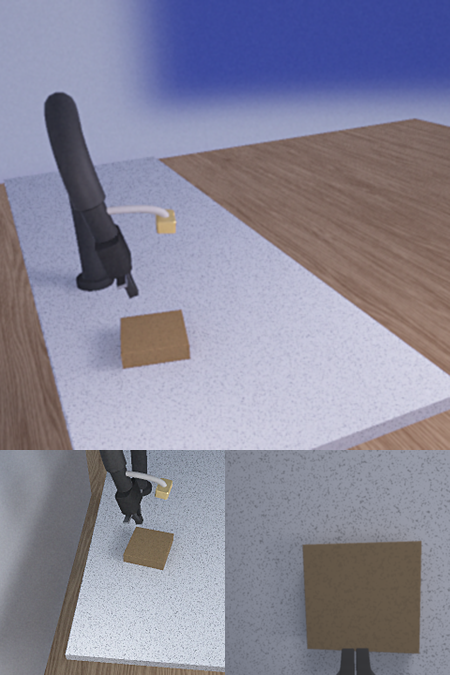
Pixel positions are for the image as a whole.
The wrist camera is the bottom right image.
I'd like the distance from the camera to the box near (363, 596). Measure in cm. 21.4 cm
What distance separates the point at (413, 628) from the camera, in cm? 20.1 cm
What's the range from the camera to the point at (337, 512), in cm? 25.5 cm
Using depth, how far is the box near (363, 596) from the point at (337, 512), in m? 0.112 m
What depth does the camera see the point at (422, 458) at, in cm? 23.2 cm
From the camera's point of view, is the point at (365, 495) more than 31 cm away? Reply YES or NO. NO
